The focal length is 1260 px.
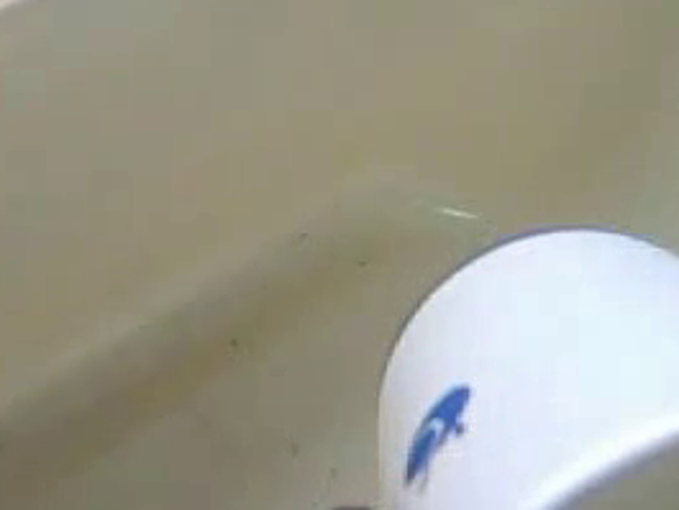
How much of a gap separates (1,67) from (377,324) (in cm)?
16.3

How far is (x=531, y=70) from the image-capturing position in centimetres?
30.2

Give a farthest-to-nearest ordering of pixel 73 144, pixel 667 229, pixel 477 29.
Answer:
pixel 667 229, pixel 477 29, pixel 73 144

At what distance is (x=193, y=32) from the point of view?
0.216 meters

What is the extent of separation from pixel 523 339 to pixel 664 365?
2.0 cm

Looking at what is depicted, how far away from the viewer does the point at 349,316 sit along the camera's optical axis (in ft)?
1.084

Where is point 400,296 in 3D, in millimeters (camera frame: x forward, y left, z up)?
(338, -17, -11)

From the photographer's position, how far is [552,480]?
0.092 m

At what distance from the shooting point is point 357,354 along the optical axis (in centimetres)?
32.6

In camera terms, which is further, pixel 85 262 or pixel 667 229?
pixel 667 229

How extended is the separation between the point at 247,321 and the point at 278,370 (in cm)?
1.5

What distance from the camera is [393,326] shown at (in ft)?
1.091

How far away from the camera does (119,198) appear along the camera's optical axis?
25.0 cm

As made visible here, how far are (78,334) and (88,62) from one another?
4.16 inches

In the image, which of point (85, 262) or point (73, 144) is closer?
point (73, 144)

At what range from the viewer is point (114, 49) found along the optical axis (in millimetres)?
203

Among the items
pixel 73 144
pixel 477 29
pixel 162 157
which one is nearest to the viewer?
pixel 73 144

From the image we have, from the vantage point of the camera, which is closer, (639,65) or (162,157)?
(162,157)

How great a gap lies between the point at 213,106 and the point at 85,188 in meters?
0.029

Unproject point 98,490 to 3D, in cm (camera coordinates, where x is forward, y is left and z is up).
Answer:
(28.8, 5.4, -5.3)

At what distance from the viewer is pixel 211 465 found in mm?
299

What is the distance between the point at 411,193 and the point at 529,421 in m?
0.242

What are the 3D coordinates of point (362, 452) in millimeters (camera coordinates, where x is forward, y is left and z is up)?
(313, -6, -49)
